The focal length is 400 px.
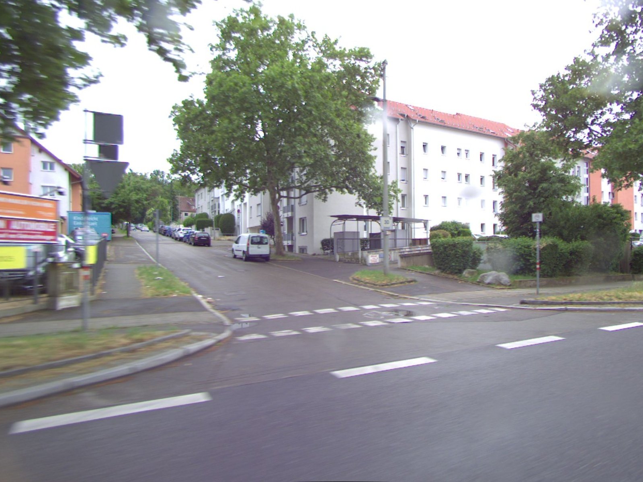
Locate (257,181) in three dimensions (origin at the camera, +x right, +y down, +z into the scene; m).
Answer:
(-5.62, -5.05, 35.35)

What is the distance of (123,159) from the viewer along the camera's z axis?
8338mm

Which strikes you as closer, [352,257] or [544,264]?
[544,264]

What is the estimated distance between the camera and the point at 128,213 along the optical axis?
52.5 metres

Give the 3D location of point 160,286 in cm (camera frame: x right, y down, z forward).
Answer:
(-530, 145, 1340)

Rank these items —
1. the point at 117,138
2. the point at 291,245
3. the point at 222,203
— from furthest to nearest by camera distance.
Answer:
the point at 222,203 > the point at 291,245 > the point at 117,138

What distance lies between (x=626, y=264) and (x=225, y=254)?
2680 centimetres

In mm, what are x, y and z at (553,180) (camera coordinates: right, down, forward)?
(13064, -3237, 21532)

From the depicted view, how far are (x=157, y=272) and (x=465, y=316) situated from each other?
12662mm

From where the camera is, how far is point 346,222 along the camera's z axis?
36164 mm

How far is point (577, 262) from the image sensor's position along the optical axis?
1909 centimetres

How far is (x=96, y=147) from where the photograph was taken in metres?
8.17

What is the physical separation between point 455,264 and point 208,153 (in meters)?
15.7

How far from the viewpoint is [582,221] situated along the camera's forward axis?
20.0 m

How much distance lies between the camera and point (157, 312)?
9.93 metres

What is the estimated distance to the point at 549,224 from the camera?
2163 cm

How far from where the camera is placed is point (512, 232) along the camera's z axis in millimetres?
23139

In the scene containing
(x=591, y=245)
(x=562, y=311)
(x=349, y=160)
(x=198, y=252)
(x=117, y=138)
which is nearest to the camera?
(x=117, y=138)

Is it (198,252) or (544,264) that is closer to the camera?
(544,264)

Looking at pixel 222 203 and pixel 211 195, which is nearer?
pixel 222 203

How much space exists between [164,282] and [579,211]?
2037 cm

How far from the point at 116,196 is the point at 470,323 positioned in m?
51.2

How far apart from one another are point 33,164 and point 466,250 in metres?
44.7
